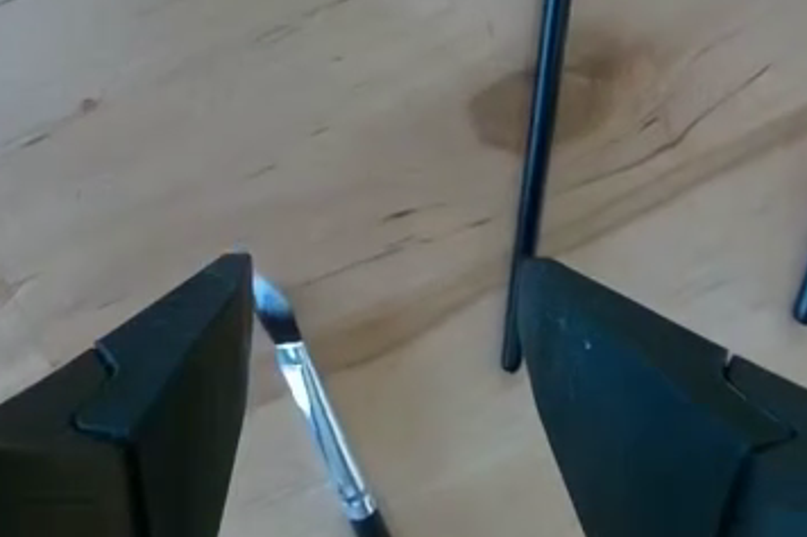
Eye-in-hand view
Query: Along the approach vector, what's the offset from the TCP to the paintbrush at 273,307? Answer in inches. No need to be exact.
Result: 1
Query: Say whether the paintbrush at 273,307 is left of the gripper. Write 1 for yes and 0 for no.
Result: 1
